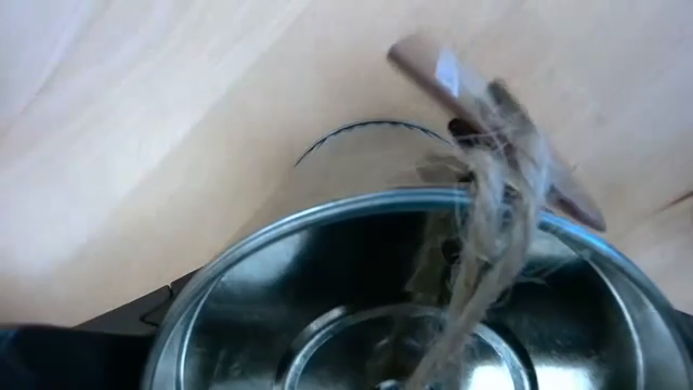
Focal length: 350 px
**Depth to the spot at column 60, row 252, please.**
14.5 centimetres

**What is the depth value of the spot at column 207, row 185?**
13.5 centimetres

**Which sits closer to the camera, the spot at column 188, row 262 or the spot at column 102, row 368, in this frame?**
The spot at column 102, row 368

**How far apart are the spot at column 207, row 185 and the spot at column 297, row 360 in real space, point to point?**
8.1 centimetres

**Distance of the spot at column 102, row 368 relative to the spot at column 60, row 252?**
13.2 centimetres

**Estimate how far the spot at column 157, row 30 lies from the spot at column 188, row 262 in the physical scene.**
8.8 centimetres

**From where this photo was taken, how far away is the spot at column 157, row 30?**
12.0 centimetres

